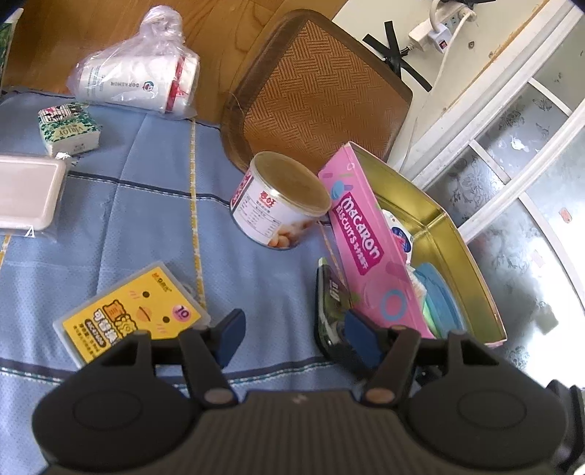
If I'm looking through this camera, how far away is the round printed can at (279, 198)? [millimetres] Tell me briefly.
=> It's about 210 mm away.
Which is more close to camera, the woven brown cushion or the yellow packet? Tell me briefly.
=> Looks like the yellow packet.
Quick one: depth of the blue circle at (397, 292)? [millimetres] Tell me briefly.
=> Looks like 216 mm.
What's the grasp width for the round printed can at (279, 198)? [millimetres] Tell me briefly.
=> Best guess: 72 mm.
